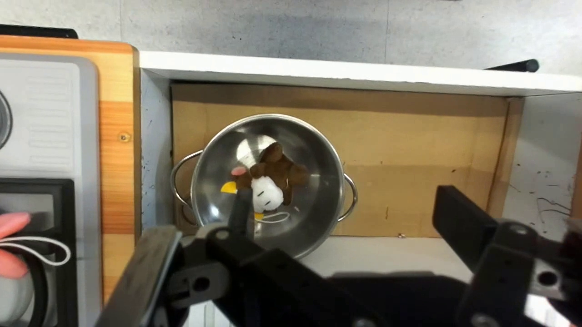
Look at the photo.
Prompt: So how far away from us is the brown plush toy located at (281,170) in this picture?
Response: Approximately 287 millimeters.

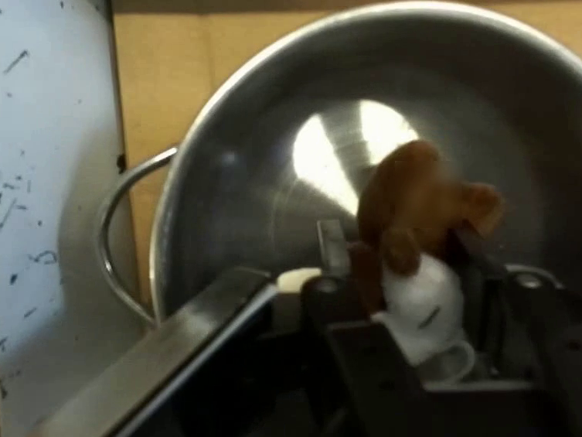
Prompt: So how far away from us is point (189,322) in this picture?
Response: Approximately 113 millimeters.

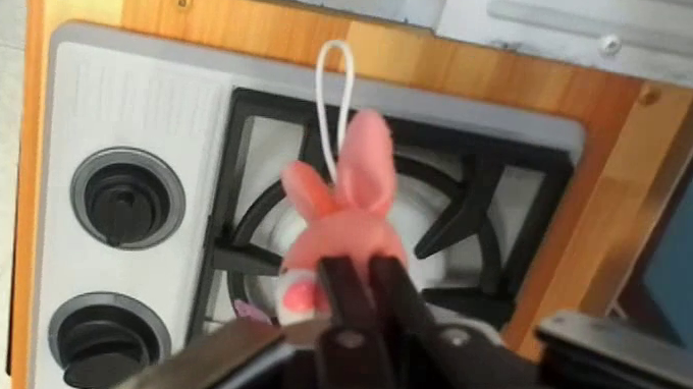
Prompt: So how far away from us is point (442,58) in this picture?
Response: Approximately 308 millimeters.

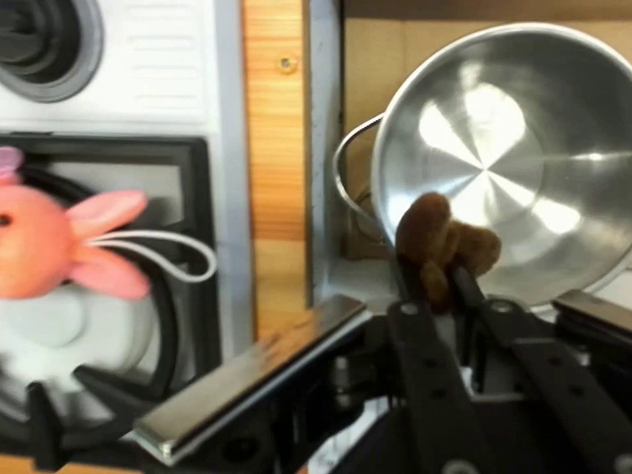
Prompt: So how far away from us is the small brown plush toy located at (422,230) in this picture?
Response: Approximately 158 millimeters.

